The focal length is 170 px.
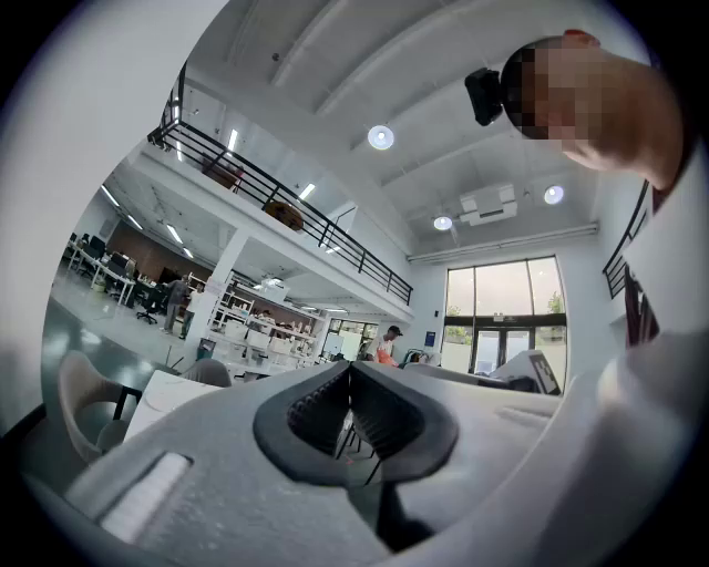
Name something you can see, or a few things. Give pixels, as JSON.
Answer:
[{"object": "counter", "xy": [152, 402]}]

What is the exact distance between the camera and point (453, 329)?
4660mm

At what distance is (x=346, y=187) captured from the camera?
4.208 metres

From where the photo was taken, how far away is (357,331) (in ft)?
23.320

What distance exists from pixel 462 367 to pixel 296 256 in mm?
5253

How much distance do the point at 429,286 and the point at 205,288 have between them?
6063 mm

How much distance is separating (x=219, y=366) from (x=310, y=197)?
6.225 m

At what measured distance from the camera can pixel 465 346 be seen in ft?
13.849

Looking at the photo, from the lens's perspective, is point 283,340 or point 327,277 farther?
point 327,277

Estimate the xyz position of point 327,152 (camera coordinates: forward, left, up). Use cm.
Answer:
(377.8, 65.5, 342.2)

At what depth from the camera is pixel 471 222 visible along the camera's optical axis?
4.304 meters

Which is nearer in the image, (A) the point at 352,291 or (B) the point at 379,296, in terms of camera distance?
(A) the point at 352,291

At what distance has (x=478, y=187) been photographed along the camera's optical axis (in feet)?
12.775

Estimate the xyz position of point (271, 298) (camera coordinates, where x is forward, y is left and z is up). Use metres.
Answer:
(2.748, 1.397, -0.308)

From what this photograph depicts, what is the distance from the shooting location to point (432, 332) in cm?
483.5

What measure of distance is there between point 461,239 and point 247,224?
6.321m

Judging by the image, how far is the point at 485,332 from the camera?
4.002 m

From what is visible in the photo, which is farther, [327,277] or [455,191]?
[455,191]
